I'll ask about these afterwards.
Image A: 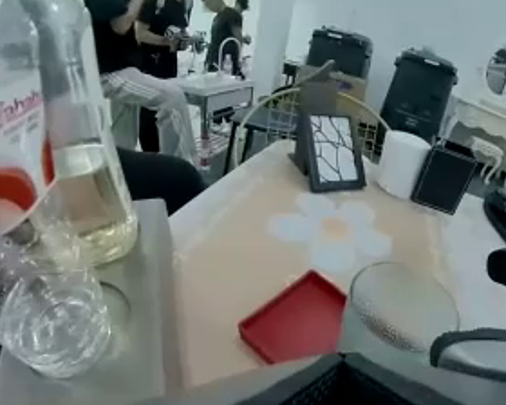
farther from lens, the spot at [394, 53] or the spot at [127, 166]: The spot at [394, 53]
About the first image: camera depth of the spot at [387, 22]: 2.00 meters
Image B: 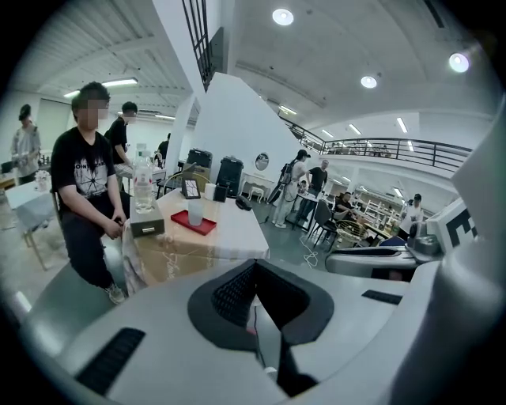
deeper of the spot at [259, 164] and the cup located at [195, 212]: The spot at [259, 164]
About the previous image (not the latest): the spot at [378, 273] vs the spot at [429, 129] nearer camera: The spot at [378, 273]
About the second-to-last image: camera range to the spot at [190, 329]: 0.24 meters
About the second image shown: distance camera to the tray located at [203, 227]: 0.48 meters
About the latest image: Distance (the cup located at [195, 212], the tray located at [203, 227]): 0.07 meters
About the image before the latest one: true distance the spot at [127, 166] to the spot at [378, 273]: 0.60 meters
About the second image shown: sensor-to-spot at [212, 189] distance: 0.76 meters
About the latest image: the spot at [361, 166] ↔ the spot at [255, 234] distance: 4.36 meters
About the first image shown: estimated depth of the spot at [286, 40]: 2.03 meters
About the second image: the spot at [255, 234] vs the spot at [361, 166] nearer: The spot at [255, 234]
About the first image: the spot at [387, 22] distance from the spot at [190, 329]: 2.75 meters
